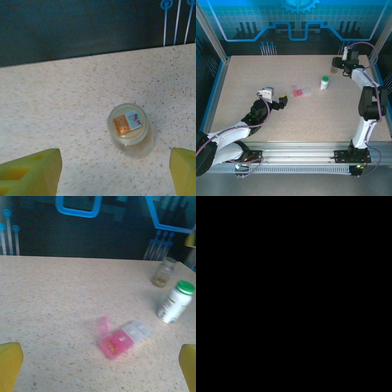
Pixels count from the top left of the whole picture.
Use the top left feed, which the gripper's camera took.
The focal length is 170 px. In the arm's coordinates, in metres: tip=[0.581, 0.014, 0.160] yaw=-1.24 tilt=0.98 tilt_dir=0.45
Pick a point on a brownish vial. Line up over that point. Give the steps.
Brownish vial: at (129, 129)
Where the gripper would land: (136, 175)
Error right in the image ≈ 0.003 m
Error up in the image ≈ 0.035 m
Image right, in the arm's axes = (cos(yaw), sin(yaw)) = (cos(-1.24), sin(-1.24)) = (0.325, -0.946)
Image up, in the arm's axes = (-sin(yaw), cos(yaw)) = (0.946, 0.325)
Move = error right × image right + error up × image up = 0.003 × (0.325, -0.946) + 0.035 × (0.946, 0.325) = (0.034, 0.009) m
Target = tip + move = (0.581, 0.014) + (0.034, 0.009) = (0.615, 0.023) m
Distance to move = √(0.034² + 0.009²) = 0.035 m
Lined up before moving (within 0.02 m)? 0.035 ≥ 0.02, so no
